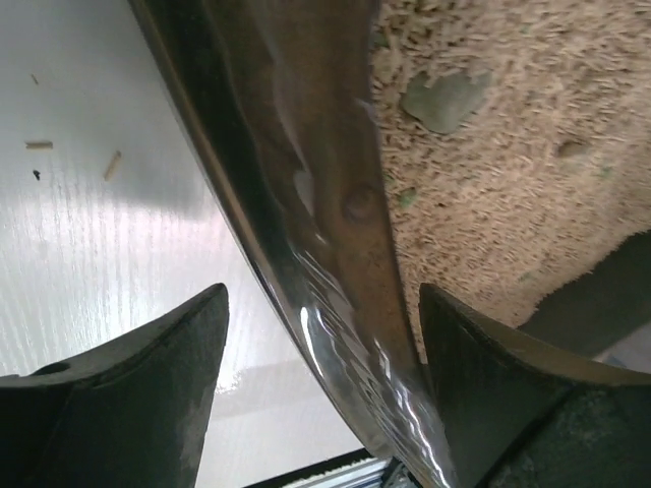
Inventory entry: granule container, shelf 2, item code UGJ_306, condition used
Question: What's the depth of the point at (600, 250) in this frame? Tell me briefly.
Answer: Estimated at 27.0 centimeters.

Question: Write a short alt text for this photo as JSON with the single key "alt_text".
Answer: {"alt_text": "Two dark gripper fingers either side of a shiny brown container wall, with beige granules to the right and a pale surface to the left"}

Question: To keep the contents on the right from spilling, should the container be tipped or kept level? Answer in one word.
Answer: Level

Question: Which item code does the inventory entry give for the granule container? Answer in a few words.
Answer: Item code UGJ_306

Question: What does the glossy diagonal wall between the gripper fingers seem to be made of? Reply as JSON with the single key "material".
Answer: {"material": "plastic"}

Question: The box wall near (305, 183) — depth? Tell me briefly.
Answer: The box wall near (305, 183) sits about 8.0 centimeters away.

